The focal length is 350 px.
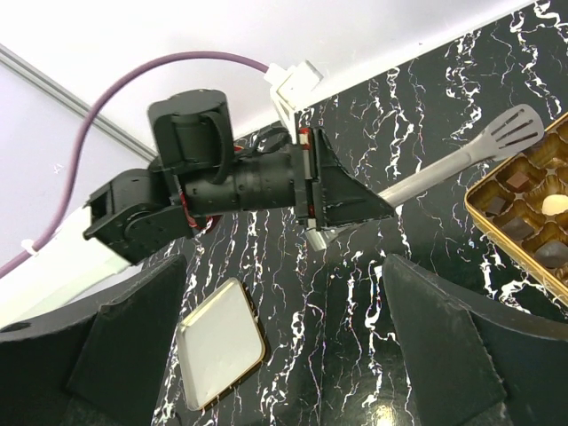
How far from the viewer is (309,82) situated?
0.32m

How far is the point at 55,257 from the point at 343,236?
41.8 centimetres

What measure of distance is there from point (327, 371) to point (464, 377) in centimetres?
46.1

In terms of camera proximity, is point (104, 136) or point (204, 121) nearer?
point (204, 121)

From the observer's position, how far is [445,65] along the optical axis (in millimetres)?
641

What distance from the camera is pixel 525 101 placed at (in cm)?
51.4

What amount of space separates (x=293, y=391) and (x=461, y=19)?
2.382 feet

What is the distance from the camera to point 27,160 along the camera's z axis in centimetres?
82.8

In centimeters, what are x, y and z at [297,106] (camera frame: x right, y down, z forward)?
(0.9, -10.3, 32.3)

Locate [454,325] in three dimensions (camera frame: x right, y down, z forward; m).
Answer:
(0.041, 0.027, 0.085)

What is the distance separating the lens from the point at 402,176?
0.58 meters

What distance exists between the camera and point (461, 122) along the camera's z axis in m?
0.56

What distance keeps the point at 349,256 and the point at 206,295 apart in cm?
33.6

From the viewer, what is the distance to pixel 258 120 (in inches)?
36.30

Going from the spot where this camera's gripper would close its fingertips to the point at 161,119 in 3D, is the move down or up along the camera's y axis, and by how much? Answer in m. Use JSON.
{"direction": "up", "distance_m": 0.098}

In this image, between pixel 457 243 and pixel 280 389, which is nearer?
pixel 457 243

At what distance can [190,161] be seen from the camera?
308mm

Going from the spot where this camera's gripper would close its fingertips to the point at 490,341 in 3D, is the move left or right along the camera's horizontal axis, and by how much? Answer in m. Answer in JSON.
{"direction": "right", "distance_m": 0.043}

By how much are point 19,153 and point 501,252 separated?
100.9cm

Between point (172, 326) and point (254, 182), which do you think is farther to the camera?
point (254, 182)

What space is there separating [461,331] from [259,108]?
879mm

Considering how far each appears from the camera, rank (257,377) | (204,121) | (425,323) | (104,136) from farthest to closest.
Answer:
1. (104,136)
2. (257,377)
3. (204,121)
4. (425,323)

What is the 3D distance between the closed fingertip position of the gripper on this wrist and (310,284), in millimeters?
454

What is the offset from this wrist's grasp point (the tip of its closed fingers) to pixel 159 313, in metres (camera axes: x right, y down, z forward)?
(-0.042, 0.014, -0.031)

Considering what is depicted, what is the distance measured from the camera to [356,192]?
34.3 centimetres

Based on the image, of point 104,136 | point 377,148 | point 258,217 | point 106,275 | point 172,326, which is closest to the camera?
point 172,326

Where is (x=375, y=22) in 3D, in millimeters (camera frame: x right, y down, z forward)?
(174, -384, 681)
